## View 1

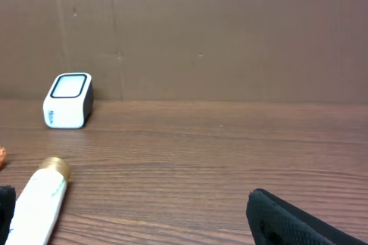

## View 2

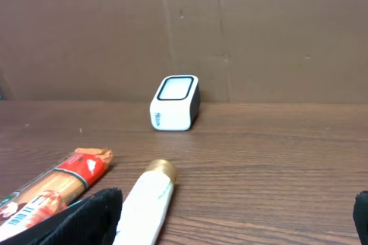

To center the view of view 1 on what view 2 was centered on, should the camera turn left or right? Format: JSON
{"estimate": "left"}
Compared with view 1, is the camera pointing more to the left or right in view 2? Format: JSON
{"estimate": "left"}
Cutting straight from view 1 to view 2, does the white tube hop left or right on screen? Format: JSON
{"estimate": "right"}
